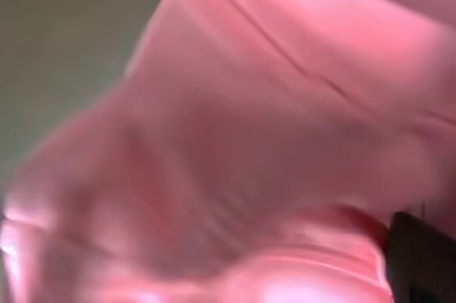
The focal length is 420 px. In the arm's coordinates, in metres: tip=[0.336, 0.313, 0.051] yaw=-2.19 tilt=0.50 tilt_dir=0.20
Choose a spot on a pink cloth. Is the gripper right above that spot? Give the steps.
Pink cloth: at (360, 75)
Spot straight below the gripper: (232, 184)
Error right in the image ≈ 0.038 m
Error up in the image ≈ 0.037 m
Image right, in the arm's axes = (cos(yaw), sin(yaw)) = (cos(-2.19), sin(-2.19)) = (-0.580, -0.814)
Image up, in the arm's axes = (-sin(yaw), cos(yaw)) = (0.814, -0.580)
Move = error right * image right + error up * image up = 0.038 * (-0.580, -0.814) + 0.037 * (0.814, -0.580) = (0.008, -0.052) m
Target = tip + move = (0.336, 0.313) + (0.008, -0.052) = (0.344, 0.261) m
Length of the move = sqrt(0.008^2 + (-0.052)^2) = 0.053 m
Lined up (within 0.02 m)? 0.053 >= 0.02, so no
